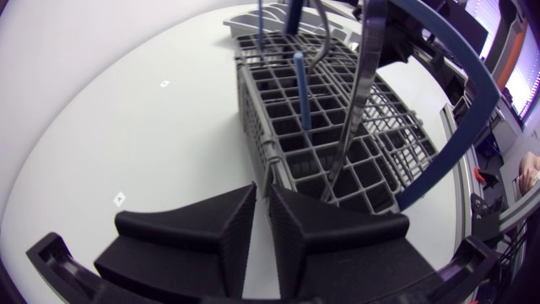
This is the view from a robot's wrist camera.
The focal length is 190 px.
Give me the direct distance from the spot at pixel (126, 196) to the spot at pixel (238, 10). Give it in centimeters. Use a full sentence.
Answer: The direct distance between the spot at pixel (126, 196) and the spot at pixel (238, 10) works out to 74.2 cm.
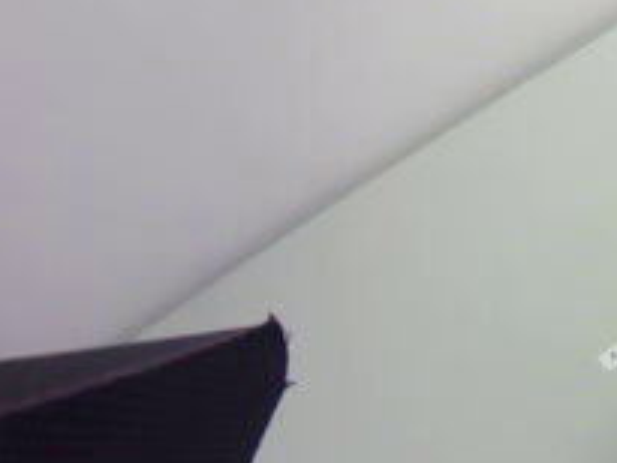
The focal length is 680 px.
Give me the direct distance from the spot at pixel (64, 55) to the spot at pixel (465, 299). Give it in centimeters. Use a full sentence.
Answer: The direct distance between the spot at pixel (64, 55) and the spot at pixel (465, 299) works out to 43.5 cm.
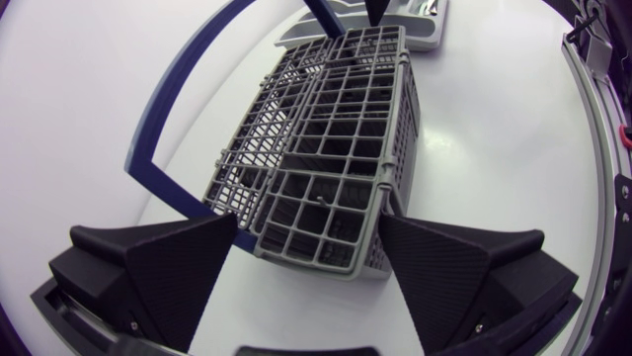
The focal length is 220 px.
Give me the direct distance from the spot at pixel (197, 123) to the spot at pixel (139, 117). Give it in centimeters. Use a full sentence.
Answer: The direct distance between the spot at pixel (197, 123) and the spot at pixel (139, 117) works out to 18.2 cm.
